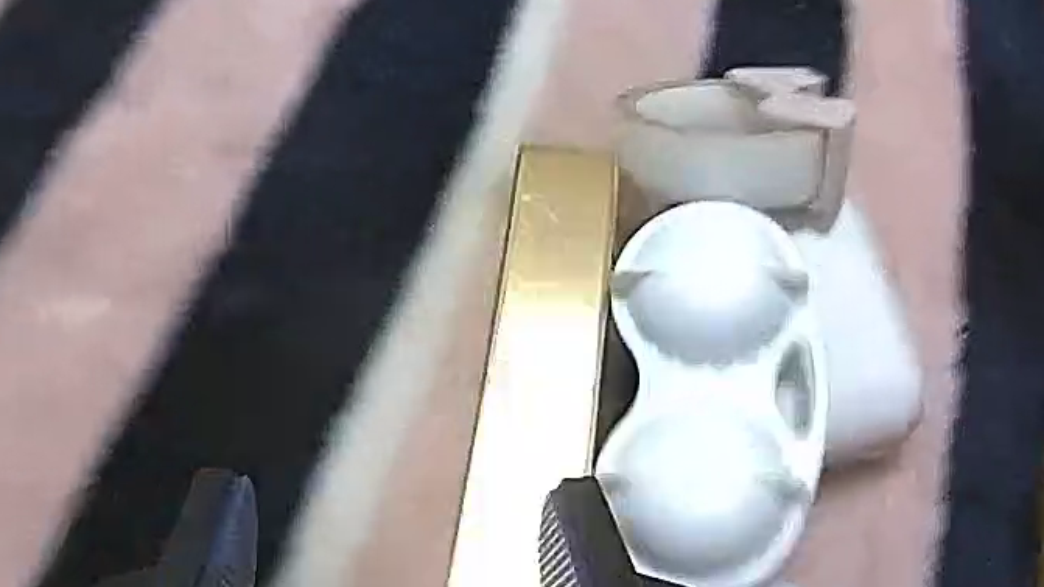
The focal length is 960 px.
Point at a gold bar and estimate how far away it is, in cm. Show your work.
Location: (560, 231)
Edge pixels: (481, 403), (595, 422)
Apparent span = sqrt((595 - 481)^2 + (422 - 403)^2) = 116 px
Real span: about 1.7 cm
Depth = focal length * real span / apparent span = 960 * 1.7 / 116 = 14.1 cm
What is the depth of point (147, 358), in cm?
15.1
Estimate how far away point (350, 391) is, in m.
0.152
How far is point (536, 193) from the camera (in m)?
0.156
